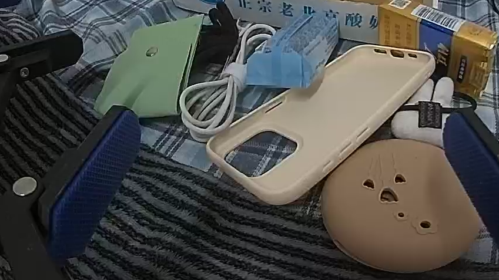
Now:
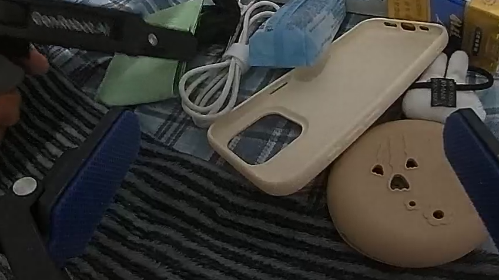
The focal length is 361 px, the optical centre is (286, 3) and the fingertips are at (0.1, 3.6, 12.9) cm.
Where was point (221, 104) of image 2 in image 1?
[220, 120]
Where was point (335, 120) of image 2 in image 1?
[328, 137]
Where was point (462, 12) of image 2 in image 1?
[450, 41]
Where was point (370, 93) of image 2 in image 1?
[361, 113]
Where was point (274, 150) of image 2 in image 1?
[269, 165]
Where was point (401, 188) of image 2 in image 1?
[390, 200]
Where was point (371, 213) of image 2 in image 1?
[363, 223]
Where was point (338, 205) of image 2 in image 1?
[332, 215]
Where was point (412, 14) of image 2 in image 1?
[401, 42]
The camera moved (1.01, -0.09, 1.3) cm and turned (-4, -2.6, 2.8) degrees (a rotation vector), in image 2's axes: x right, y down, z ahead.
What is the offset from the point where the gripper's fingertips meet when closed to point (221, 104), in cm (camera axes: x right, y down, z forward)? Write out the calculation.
Same point in image 1: (220, 120)
Lens distortion: small
With the camera's turn undone = (220, 120) rotated by (4, 2.6, -2.8) degrees = (243, 95)
Shift in x = 243 - 221 = 22 px
Pixels from centre = 243 - 286 = -43 px
Depth = (focal length × move right - pixels from centre × move ahead) / shift = (361 × 1.01 - (-43) × 1.3) / 22 = (364.61 - (-55.9)) / 22 = 420.51 / 22 = 19.1 cm
Right of the camera ≈ -3.5 cm
Down from the camera ≈ 5.6 cm
Offset = (right, down, depth) - fingertips = (-3.5, 5.6, 19.1) - (0.1, 3.6, 12.9) = (-3.6, 2.0, 6.2) cm
Is that point where the fingertips would close? no
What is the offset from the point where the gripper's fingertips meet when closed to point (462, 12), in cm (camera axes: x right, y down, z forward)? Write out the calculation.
Same point in image 1: (450, 41)
Lens distortion: too large to triangulate
Estimated depth ≈ 19.6 cm
Right of the camera ≈ 10.5 cm
Down from the camera ≈ 0.5 cm
Offset = (right, down, depth) - fingertips = (10.5, 0.5, 19.6) - (0.1, 3.6, 12.9) = (10.4, -3.1, 6.7) cm
Is that point where the fingertips would close? no
